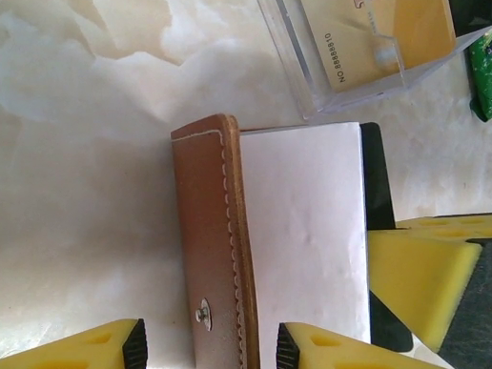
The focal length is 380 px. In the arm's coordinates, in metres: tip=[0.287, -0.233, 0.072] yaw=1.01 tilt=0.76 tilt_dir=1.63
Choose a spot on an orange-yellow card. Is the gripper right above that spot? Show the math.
Orange-yellow card: at (368, 14)
Spot straight below the gripper: (116, 288)
Error right in the image ≈ 0.106 m
Error up in the image ≈ 0.116 m
Image right, in the arm's axes = (cos(yaw), sin(yaw)) = (cos(1.01), sin(1.01)) = (0.532, 0.847)
Image up, in the arm's axes = (-sin(yaw), cos(yaw)) = (-0.847, 0.532)
Move = error right × image right + error up × image up = 0.106 × (0.532, 0.847) + 0.116 × (-0.847, 0.532) = (-0.042, 0.151) m
Goal = tip + move = (0.287, -0.233) + (-0.042, 0.151) = (0.245, -0.082) m
Length of the move = √((-0.042)² + 0.151²) = 0.157 m
Lined up (within 0.02 m)? 0.157 ≥ 0.02, so no
